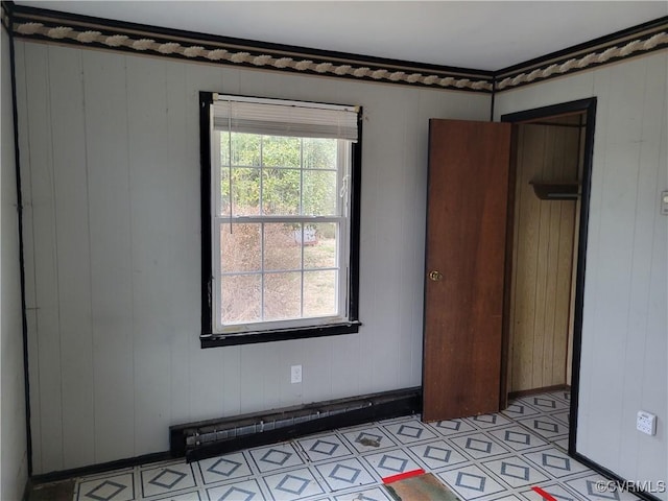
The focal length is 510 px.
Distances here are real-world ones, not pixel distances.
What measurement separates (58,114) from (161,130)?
49 centimetres

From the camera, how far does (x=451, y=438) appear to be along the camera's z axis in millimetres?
3227

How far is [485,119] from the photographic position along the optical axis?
361 cm

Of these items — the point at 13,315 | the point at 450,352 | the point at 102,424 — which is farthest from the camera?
the point at 450,352

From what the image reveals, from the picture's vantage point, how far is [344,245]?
10.8 feet

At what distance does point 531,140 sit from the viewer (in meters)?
3.76

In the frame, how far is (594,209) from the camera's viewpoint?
113 inches

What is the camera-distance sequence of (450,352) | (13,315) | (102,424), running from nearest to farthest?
1. (13,315)
2. (102,424)
3. (450,352)

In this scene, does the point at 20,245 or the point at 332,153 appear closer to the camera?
the point at 20,245

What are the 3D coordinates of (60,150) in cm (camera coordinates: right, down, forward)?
(-138, -50, 256)

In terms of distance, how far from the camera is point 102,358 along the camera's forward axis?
274cm

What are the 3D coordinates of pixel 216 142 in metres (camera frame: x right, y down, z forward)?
(-0.67, -0.62, 2.90)

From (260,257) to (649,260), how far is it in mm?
2110

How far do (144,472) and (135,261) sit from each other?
115 centimetres

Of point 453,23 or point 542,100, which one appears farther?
point 542,100

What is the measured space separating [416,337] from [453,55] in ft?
6.18

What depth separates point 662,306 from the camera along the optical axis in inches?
99.2

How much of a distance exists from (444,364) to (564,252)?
4.52 ft

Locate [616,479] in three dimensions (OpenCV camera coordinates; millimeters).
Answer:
(1526, 1238, 2744)

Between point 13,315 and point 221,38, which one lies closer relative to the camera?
point 13,315

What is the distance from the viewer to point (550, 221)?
12.7 ft

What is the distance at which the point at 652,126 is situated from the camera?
2.54 metres

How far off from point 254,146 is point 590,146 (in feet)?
6.29
